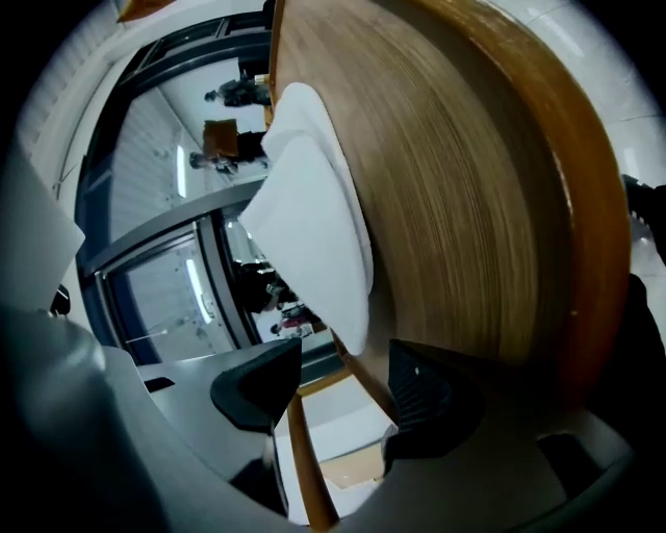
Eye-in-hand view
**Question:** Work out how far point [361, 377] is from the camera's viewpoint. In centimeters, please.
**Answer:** 23 centimeters

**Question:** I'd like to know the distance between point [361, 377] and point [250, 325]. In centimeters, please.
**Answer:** 64 centimeters

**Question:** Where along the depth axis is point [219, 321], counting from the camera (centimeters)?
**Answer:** 58 centimeters

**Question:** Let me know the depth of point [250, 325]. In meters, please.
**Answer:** 0.67 meters

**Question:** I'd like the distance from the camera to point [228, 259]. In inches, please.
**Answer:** 25 inches

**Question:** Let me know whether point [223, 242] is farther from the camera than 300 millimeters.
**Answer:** yep

